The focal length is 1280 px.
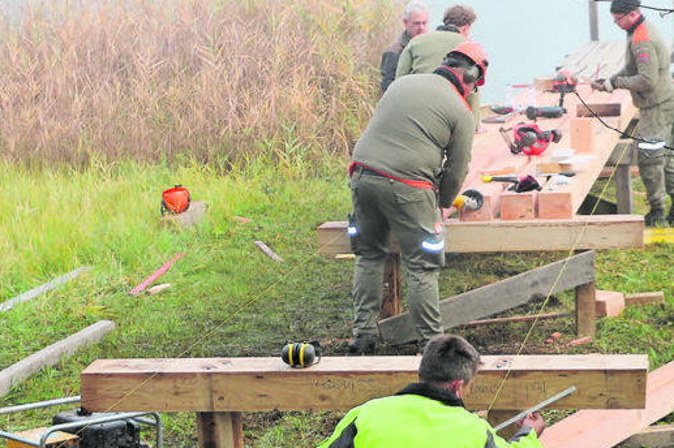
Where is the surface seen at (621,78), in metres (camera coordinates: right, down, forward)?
(2.39, -1.22, 10.73)

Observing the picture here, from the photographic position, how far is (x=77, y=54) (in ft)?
52.4

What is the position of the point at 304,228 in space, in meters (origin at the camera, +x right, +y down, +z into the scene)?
(-0.30, 0.04, 11.78)

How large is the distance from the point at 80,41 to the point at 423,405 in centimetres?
1268

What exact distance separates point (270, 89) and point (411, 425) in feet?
35.7

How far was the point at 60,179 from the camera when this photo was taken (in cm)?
1316

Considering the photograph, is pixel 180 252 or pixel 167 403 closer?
pixel 167 403

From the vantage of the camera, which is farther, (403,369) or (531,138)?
(531,138)

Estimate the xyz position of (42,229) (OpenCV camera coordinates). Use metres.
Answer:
(-2.48, 0.05, 10.74)

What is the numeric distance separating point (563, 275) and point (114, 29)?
968 centimetres

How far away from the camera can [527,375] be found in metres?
4.67

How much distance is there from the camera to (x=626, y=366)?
464 centimetres

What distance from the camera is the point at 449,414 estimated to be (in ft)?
14.1

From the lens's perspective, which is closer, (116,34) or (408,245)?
(408,245)

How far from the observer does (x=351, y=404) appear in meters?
4.71

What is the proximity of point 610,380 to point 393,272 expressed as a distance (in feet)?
12.7

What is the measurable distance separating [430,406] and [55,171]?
1069 centimetres

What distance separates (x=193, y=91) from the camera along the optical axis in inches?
596

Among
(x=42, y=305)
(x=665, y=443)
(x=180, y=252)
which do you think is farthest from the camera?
(x=180, y=252)

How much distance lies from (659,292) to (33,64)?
9076 millimetres

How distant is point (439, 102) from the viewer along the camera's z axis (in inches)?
287

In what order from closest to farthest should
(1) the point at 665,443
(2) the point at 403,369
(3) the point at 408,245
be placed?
(2) the point at 403,369
(1) the point at 665,443
(3) the point at 408,245

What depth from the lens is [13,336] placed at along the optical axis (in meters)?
8.38
